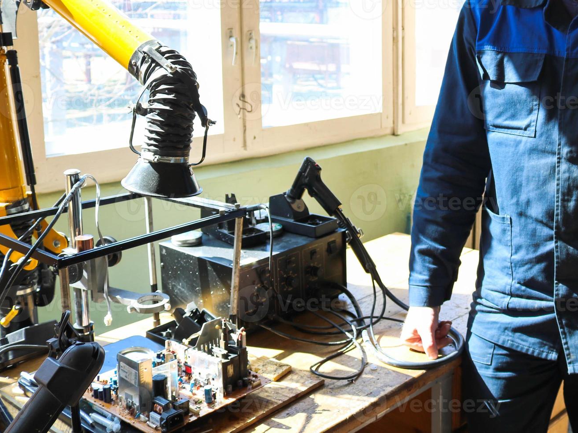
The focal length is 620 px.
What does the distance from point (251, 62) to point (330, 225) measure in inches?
39.1

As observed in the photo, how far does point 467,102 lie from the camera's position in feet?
3.82

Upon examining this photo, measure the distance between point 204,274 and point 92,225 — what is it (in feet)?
2.08

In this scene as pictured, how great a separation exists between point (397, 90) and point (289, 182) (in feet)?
2.82

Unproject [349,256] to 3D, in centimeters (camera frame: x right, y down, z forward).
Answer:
(19, 12, 193)

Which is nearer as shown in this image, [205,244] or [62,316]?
[62,316]

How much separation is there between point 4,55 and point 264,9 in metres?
1.37

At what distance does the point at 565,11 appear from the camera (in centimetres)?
106

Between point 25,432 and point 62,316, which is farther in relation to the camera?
point 62,316

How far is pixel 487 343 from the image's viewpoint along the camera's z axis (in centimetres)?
117

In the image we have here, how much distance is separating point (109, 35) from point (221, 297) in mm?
580

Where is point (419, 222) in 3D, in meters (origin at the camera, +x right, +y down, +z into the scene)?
(0.26, 0.01, 1.24)

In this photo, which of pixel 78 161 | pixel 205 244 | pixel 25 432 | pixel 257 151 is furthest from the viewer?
pixel 257 151

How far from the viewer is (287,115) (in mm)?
2500

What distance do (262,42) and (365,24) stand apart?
65 cm

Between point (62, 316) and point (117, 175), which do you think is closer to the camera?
point (62, 316)

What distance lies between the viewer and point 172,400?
3.23 ft

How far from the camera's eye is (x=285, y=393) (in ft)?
3.61

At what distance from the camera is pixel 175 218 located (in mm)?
2033

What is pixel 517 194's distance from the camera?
1.10 meters

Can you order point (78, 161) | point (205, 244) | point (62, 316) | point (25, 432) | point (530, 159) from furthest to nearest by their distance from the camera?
point (78, 161), point (205, 244), point (530, 159), point (62, 316), point (25, 432)

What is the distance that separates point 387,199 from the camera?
2.89 m

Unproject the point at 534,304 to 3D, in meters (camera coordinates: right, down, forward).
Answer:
(0.43, 0.15, 1.10)
